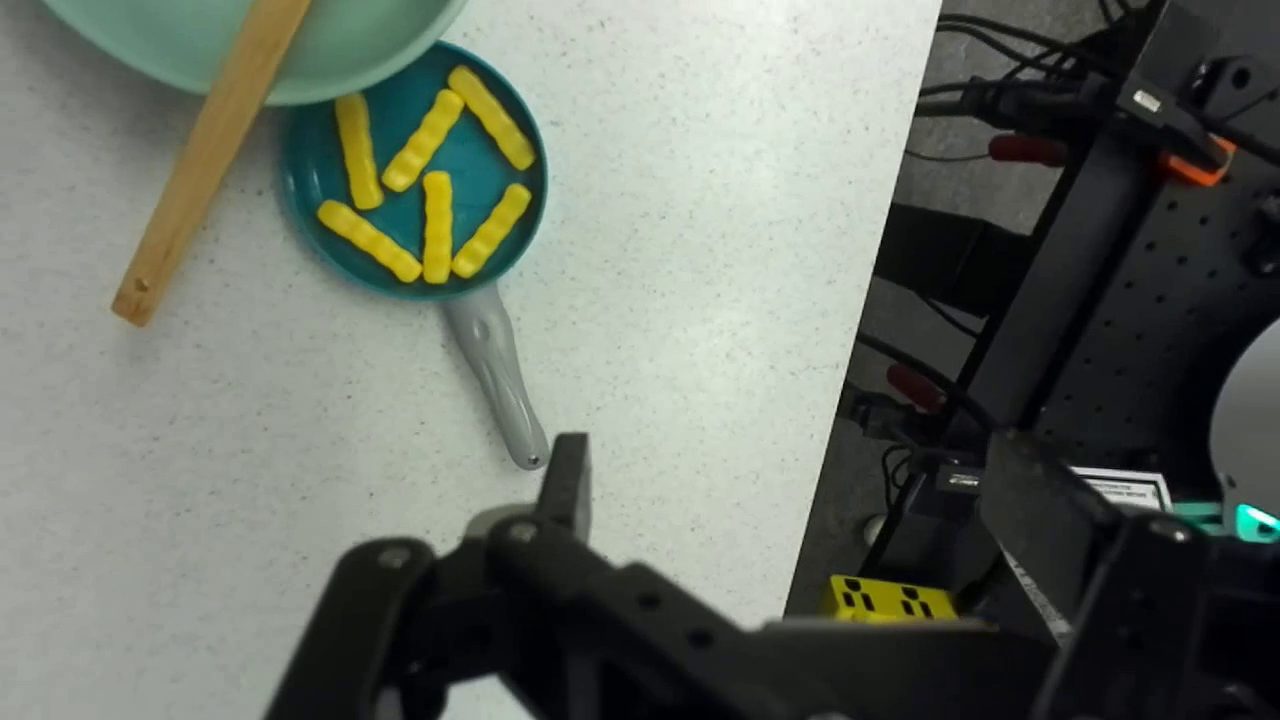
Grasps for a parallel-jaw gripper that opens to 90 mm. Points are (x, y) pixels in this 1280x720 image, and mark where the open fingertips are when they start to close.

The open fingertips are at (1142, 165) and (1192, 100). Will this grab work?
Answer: Yes

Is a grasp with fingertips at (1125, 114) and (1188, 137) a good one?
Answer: No

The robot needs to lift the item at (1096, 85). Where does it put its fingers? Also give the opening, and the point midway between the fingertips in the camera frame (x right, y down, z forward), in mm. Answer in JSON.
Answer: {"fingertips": [[1134, 162], [1181, 89]], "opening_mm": 43, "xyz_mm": [286, -131, 409]}

